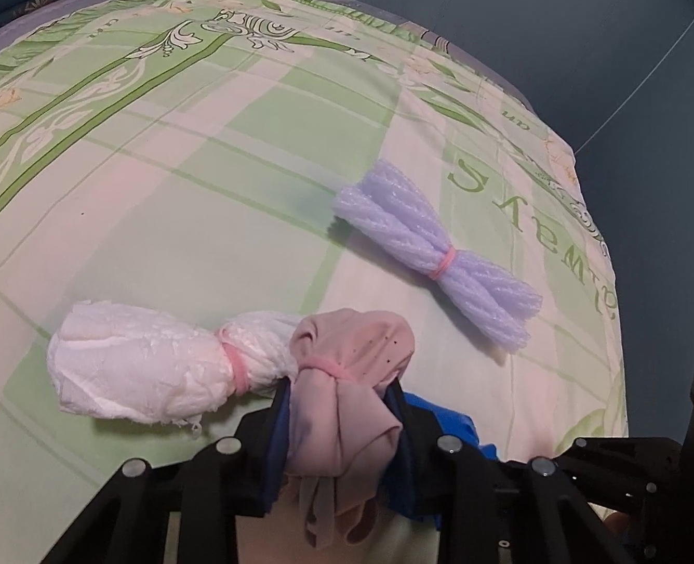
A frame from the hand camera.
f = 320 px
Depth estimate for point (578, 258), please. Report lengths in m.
0.333m.

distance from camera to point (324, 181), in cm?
21.8cm.

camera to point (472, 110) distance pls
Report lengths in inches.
16.9in.

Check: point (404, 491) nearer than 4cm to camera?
No.

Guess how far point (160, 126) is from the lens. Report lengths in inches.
7.6in.

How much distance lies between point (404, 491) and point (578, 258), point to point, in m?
0.396m.

